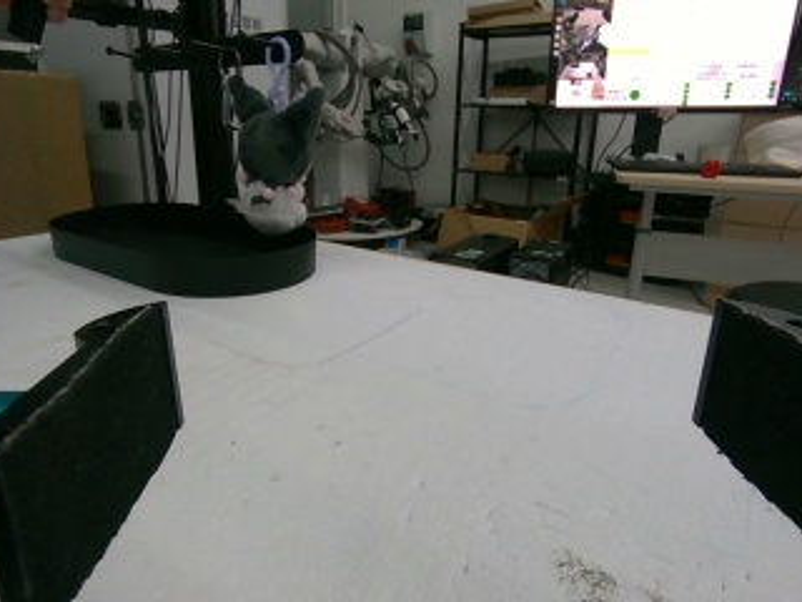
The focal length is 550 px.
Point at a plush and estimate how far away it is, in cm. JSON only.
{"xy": [276, 134], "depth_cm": 45.7}
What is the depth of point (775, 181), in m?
1.255
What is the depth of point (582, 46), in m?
1.575
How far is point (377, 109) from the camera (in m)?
3.103
